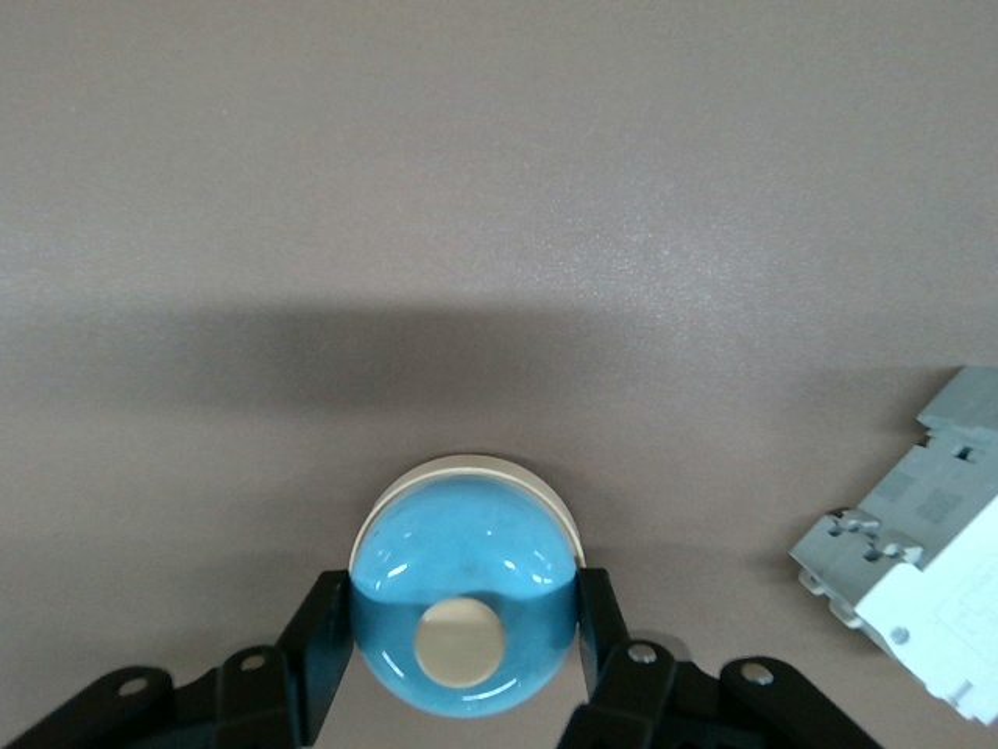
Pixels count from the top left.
Would the blue bell make it through a 3 centimetres-wide passage? Write 1 for yes and 0 for no. 0
What is the distance between the camera and the pale grey block (cm)? Just the number. 13.7
Estimate how far from the lens the blue bell is. Give it in cm. Just the number. 12.8
